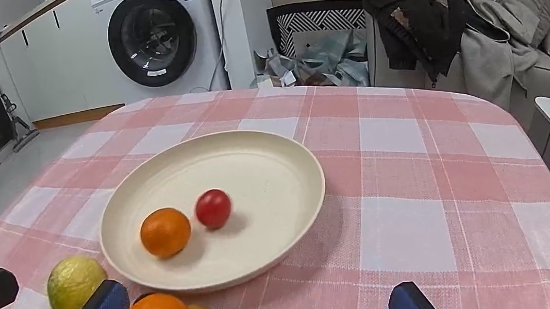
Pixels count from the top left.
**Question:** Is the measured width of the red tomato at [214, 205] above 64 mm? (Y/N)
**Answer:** N

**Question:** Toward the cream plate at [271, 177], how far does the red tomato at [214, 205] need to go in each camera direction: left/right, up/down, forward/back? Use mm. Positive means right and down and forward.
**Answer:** [+46, -25, +52]

